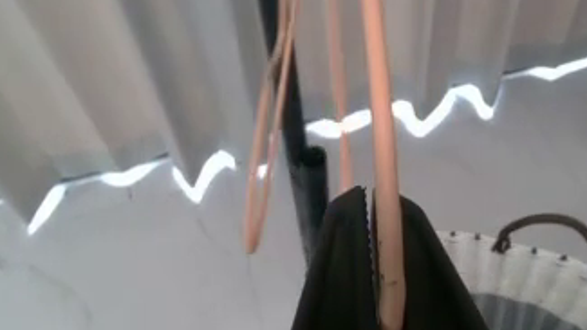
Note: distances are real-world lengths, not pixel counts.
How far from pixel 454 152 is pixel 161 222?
72.5 centimetres

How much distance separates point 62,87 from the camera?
124.1 cm

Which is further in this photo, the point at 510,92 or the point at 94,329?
the point at 510,92

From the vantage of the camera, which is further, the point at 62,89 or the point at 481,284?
the point at 62,89

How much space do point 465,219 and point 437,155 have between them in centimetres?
19.1

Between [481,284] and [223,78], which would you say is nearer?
[481,284]

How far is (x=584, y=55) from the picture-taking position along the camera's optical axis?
148.6cm

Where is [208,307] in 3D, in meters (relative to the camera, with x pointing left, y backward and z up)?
(0.181, -1.237, -0.305)

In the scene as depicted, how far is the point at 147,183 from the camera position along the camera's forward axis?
1.459 metres

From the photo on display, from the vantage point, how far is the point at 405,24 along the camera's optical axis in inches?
51.24

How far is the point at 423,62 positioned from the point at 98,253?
0.867m

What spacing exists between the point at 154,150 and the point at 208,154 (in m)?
0.131

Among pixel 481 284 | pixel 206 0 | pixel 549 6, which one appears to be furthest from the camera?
pixel 549 6

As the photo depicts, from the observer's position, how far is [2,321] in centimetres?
126.6

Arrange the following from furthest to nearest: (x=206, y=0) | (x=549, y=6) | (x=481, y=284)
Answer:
(x=549, y=6) → (x=206, y=0) → (x=481, y=284)

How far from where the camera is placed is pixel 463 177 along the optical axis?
54.35 inches

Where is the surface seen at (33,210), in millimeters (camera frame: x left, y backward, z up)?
(616, -1407, -109)

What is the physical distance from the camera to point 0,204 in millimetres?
1438

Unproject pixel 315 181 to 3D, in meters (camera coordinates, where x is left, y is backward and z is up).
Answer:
(-0.019, -0.518, -0.015)

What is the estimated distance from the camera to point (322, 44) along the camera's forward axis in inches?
50.76

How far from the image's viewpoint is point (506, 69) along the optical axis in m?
1.487

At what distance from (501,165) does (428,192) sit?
0.641ft

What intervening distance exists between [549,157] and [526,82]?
250 millimetres
